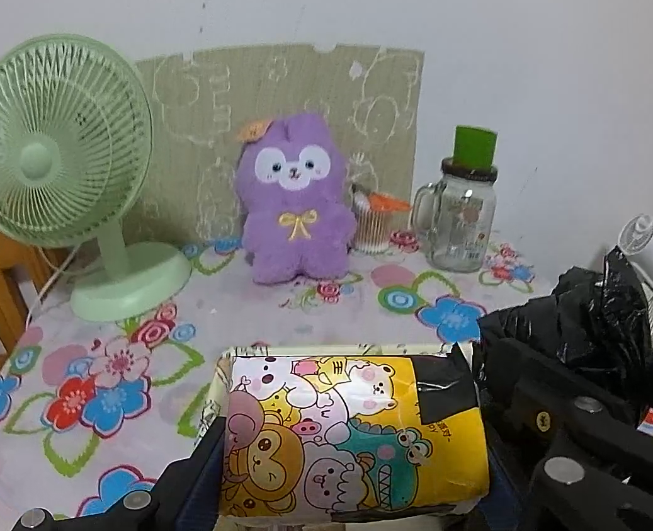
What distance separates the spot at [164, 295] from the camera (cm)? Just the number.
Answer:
43.1
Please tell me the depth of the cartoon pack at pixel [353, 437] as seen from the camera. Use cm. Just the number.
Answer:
9.1
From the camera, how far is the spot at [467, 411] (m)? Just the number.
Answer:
0.094
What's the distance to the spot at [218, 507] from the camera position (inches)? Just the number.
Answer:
3.2
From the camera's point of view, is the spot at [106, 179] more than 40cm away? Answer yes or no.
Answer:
no
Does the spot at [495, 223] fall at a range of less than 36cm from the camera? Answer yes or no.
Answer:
no
